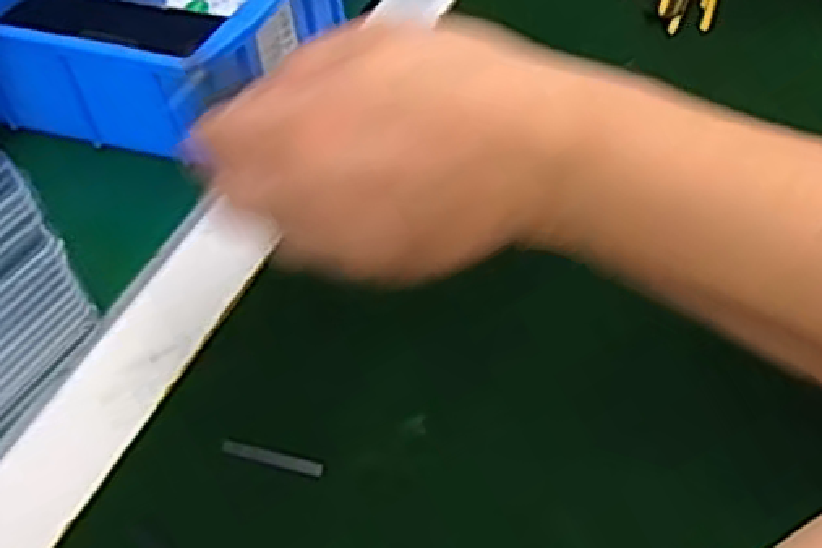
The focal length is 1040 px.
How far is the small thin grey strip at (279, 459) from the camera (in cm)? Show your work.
Edge pixels: (221, 446), (324, 472)
Real size ≈ 3.5 cm
Apparent size = √((324 − 221)² + (472 − 446)²) = 106 px
Distance from the camera = focal length × real size / apparent size = 1040 × 3.5 / 106 = 34.3 cm
